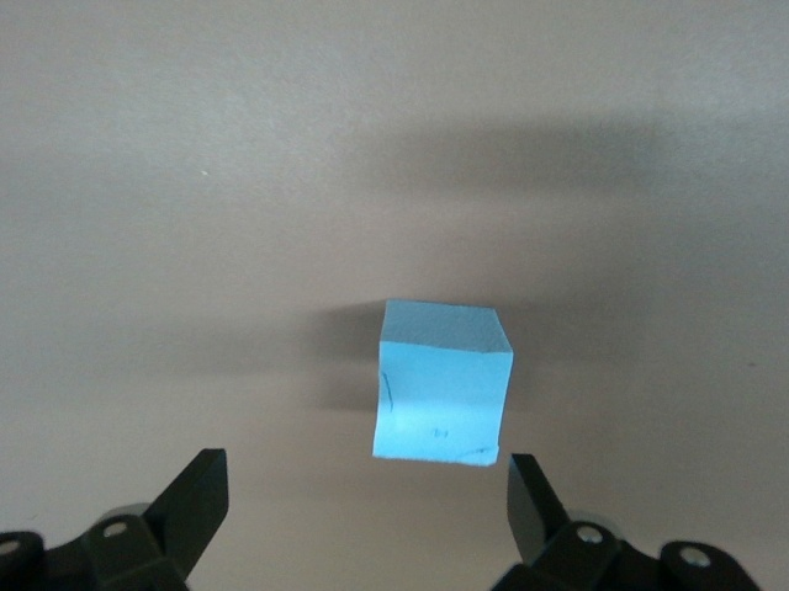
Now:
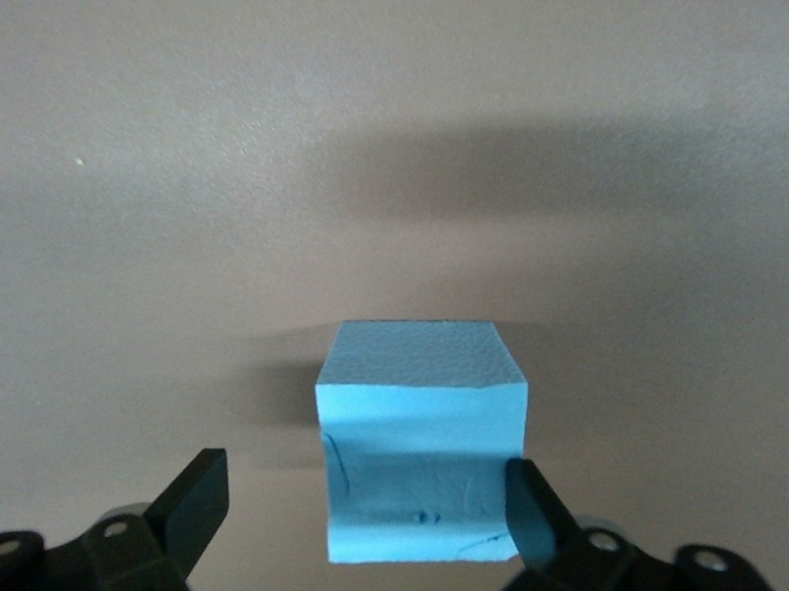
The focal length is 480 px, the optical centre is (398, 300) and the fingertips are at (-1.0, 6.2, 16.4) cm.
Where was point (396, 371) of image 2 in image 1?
[429, 337]
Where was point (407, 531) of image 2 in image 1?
[426, 440]
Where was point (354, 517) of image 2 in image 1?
[393, 429]
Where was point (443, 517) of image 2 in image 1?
[450, 434]
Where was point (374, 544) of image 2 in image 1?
[403, 447]
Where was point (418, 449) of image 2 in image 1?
[438, 389]
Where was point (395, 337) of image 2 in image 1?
[427, 314]
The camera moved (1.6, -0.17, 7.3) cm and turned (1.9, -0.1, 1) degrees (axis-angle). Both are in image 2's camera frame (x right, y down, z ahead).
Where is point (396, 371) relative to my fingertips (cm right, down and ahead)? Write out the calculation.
Same point in image 1: (429, 337)
Lens distortion: small
Without the rotation = (429, 337) rotated by (-1.9, 0.1, -1) degrees = (431, 353)
Shift in x = 431 - 396 = 35 px
Pixels from centre = 431 - 398 = 33 px
Depth = (focal length × move right - pixels from centre × move ahead) / shift = (480 × 1.6 - 33 × 7.3) / 35 = (768 - 240.9) / 35 = 527.1 / 35 = 15.1 cm
Right of the camera = (x - centre x) × depth / focal length = (396 - 398) × 15.1 / 480 = -0.1 cm
Down from the camera = (y - centre y) × depth / focal length = (371 - 300) × 15.1 / 480 = 2.2 cm
Offset = (right, down, depth) - fingertips = (-0.1, 2.2, 15.1) - (-1.0, 6.2, 16.4) = (0.9, -4.0, -1.3) cm
Between the fingers? no
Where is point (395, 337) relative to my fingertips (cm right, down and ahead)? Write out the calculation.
Same point in image 1: (427, 314)
Lens distortion: small
Without the rotation = (427, 314) rotated by (-1.9, 0.1, -1) degrees = (428, 329)
Shift in x = 428 - 395 = 33 px
Pixels from centre = 428 - 398 = 30 px
Depth = (focal length × move right - pixels from centre × move ahead) / shift = (480 × 1.6 - 30 × 7.3) / 33 = (768 - 219) / 33 = 549 / 33 = 16.6 cm
Right of the camera = (x - centre x) × depth / focal length = (395 - 398) × 16.6 / 480 = -0.1 cm
Down from the camera = (y - centre y) × depth / focal length = (337 - 300) × 16.6 / 480 = 1.3 cm
Offset = (right, down, depth) - fingertips = (-0.1, 1.3, 16.6) - (-1.0, 6.2, 16.4) = (0.9, -4.9, 0.2) cm
Between the fingers? no
